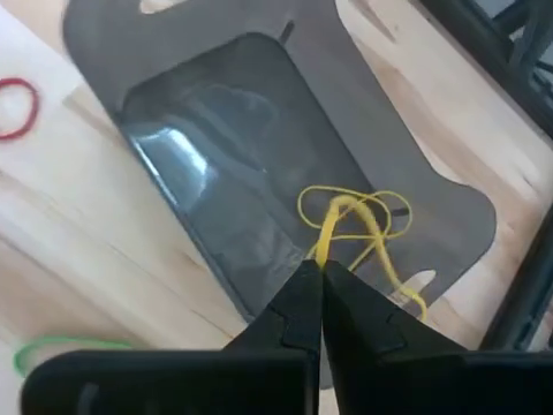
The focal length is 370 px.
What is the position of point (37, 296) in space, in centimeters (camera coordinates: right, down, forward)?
(-12.8, 4.8, 20.2)

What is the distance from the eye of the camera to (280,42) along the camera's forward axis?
0.853 feet

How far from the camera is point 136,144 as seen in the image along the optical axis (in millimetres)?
226

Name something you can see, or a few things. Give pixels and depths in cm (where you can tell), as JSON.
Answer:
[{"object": "bin", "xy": [203, 127], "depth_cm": 23.8}, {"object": "yellow rubber band", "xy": [358, 225]}]

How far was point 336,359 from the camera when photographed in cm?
8.4

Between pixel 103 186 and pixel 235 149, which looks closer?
pixel 103 186

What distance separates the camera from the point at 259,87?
25.2 centimetres

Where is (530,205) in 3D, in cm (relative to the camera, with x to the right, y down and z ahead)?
(21.1, -0.1, 30.3)

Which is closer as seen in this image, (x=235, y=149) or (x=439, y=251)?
(x=235, y=149)

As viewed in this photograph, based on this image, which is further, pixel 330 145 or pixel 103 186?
pixel 330 145

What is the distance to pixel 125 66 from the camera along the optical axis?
8.26 inches

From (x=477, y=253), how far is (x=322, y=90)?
0.560ft

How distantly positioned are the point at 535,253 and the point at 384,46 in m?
0.202

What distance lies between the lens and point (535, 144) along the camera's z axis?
0.313 meters

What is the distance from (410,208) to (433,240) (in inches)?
1.18

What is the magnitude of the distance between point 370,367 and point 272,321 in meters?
0.019

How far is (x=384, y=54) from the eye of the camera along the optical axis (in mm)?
284

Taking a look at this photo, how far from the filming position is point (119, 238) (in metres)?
0.217
